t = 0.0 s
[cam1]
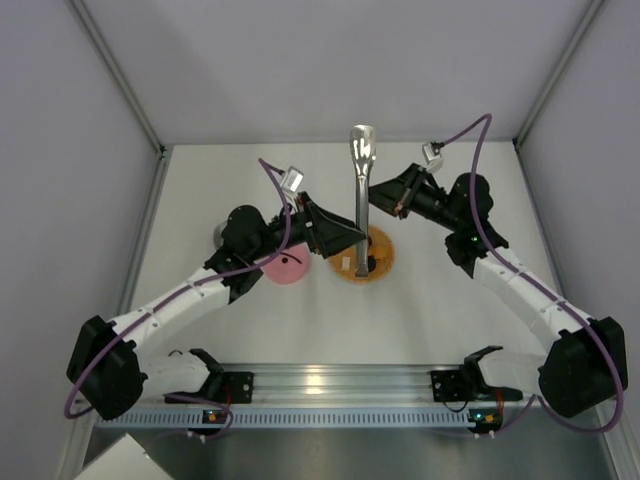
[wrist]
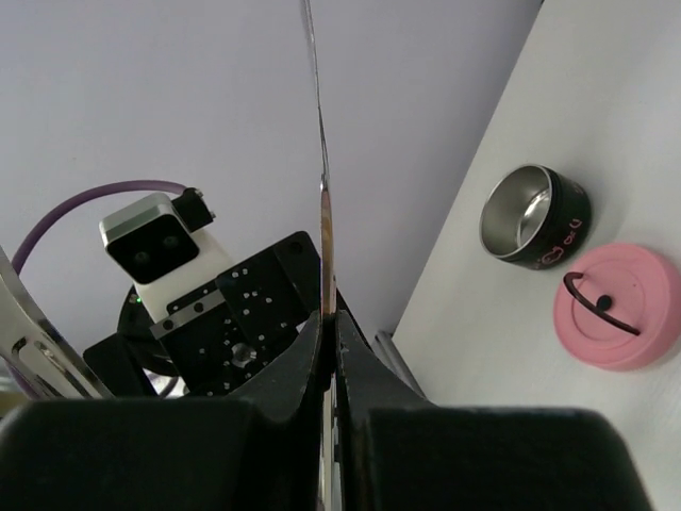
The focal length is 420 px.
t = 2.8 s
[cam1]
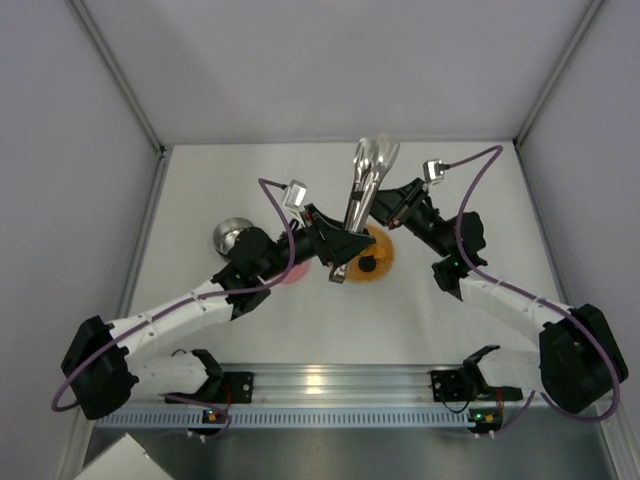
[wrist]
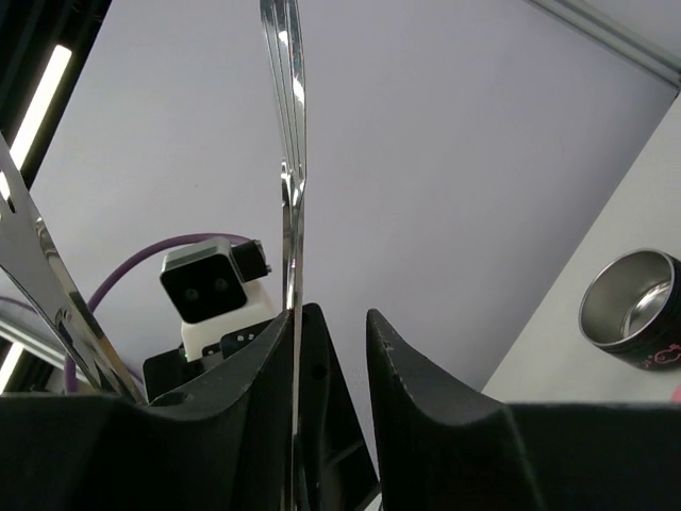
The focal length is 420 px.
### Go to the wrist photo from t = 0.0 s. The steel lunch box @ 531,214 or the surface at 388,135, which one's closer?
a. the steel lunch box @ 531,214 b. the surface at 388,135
a

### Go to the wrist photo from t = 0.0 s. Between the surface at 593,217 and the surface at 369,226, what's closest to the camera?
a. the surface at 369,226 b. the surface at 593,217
b

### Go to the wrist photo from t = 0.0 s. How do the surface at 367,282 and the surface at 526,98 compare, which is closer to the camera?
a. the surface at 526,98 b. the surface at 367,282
a

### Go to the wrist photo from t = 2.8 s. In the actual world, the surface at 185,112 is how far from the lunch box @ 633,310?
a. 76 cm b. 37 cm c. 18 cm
a

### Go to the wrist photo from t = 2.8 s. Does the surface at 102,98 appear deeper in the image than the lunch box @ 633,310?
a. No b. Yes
b

